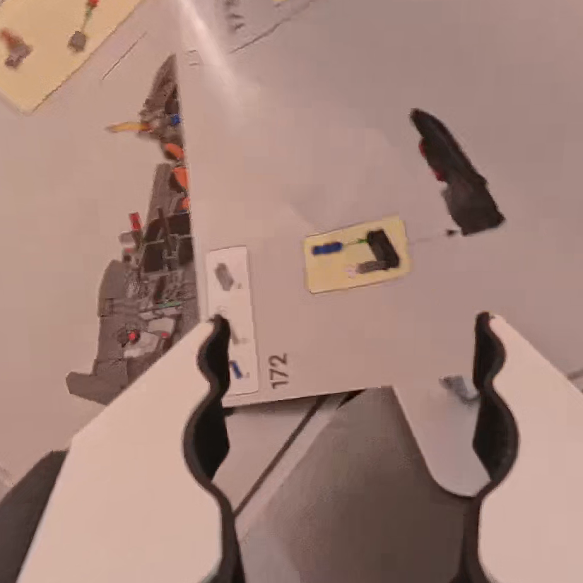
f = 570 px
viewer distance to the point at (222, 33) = 22.4 cm
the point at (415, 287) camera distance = 18.6 cm
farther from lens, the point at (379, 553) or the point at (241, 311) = The point at (379, 553)
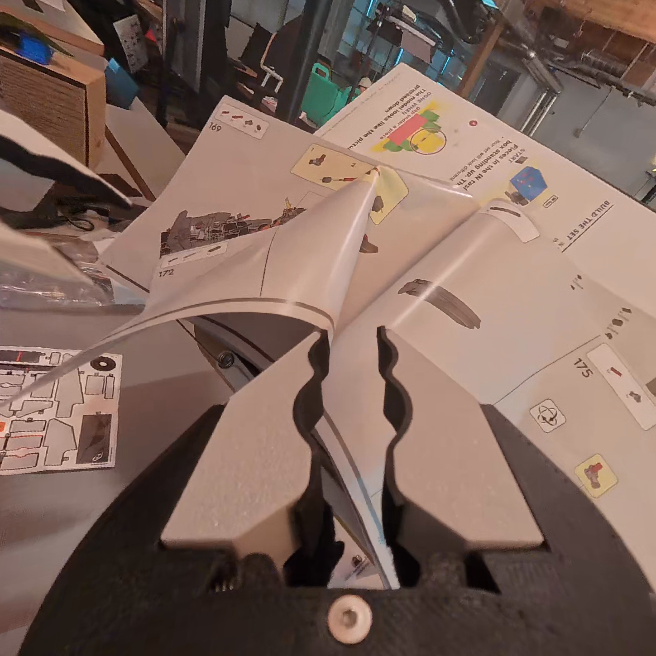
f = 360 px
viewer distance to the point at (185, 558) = 5.8 cm
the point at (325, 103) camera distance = 286.3 cm
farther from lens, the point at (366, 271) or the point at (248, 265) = The point at (366, 271)
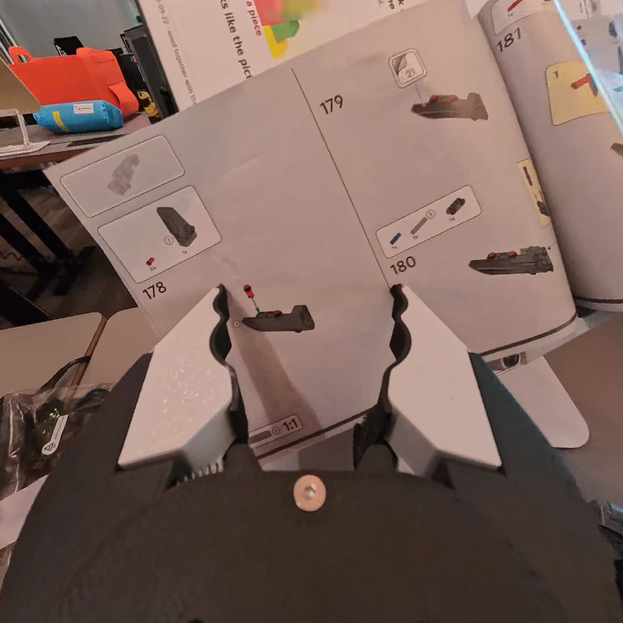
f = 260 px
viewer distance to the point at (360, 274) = 13.9 cm
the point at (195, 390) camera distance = 7.4 cm
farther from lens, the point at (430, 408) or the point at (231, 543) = The point at (430, 408)
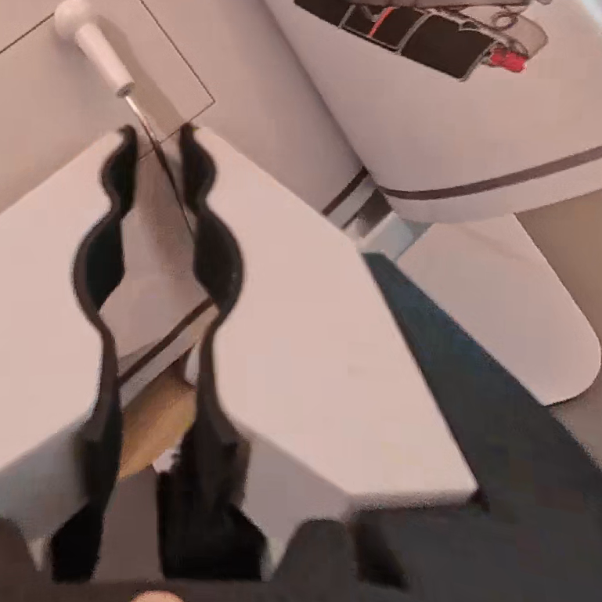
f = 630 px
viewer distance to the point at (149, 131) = 13.5 cm
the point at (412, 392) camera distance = 8.1 cm
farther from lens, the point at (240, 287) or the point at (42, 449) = The point at (240, 287)
